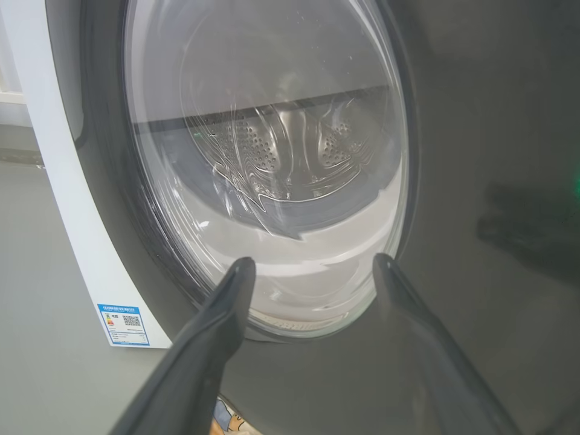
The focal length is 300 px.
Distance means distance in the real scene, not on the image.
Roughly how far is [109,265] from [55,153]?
0.17 metres

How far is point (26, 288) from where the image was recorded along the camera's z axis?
0.69 metres

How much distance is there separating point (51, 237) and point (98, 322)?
0.35m

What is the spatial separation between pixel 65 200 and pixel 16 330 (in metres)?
0.39

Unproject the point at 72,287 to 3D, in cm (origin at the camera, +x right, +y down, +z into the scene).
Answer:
(-47.8, 15.6, 70.0)

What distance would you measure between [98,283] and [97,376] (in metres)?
0.19

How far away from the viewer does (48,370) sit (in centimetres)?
54.2

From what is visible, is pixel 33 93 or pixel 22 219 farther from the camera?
pixel 22 219

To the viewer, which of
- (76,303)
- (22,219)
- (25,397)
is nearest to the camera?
(25,397)

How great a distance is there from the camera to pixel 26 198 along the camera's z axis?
3.178ft

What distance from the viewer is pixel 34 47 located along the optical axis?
31.4cm

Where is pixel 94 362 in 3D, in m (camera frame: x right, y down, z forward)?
(-0.347, 0.259, 0.561)

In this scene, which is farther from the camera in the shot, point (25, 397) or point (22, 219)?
point (22, 219)

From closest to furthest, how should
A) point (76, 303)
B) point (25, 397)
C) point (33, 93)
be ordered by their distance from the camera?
point (33, 93) → point (25, 397) → point (76, 303)

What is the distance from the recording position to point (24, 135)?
113.1cm

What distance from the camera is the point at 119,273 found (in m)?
0.47

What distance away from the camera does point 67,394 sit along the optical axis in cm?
51.1

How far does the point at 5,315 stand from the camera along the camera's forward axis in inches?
24.61

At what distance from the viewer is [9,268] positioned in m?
0.73

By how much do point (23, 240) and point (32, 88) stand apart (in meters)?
0.65

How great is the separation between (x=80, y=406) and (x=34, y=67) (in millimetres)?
494

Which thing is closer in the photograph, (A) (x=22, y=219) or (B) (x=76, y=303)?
(B) (x=76, y=303)

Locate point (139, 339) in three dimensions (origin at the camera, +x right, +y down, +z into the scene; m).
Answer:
(-0.262, 0.214, 0.551)
